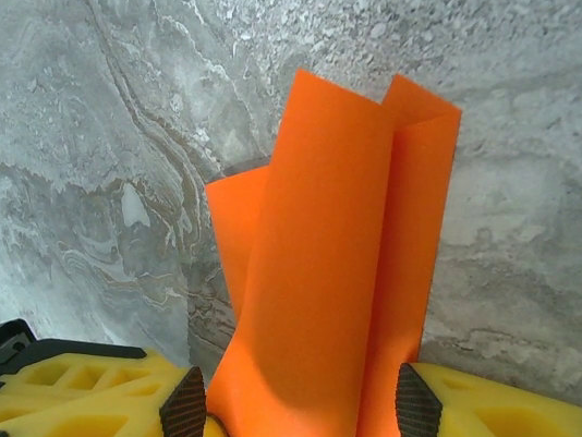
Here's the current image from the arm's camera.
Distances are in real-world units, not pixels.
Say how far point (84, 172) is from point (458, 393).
18.1 centimetres.
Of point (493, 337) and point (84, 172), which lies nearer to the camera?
Point (493, 337).
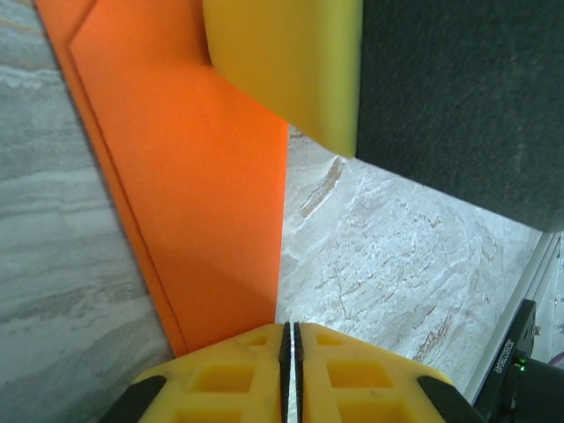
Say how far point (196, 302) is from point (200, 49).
5.4 centimetres.
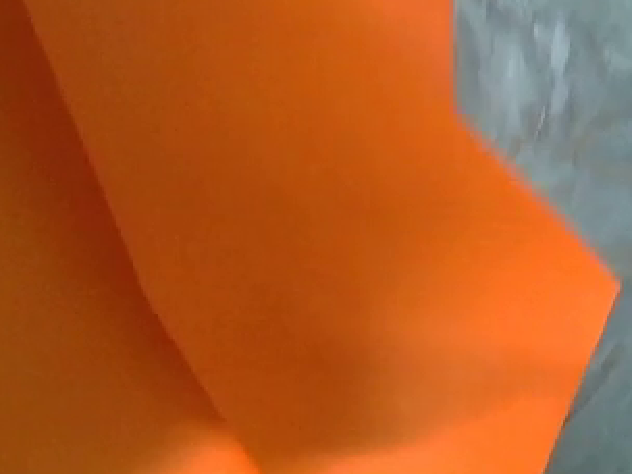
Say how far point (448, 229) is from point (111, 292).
5.2 centimetres.
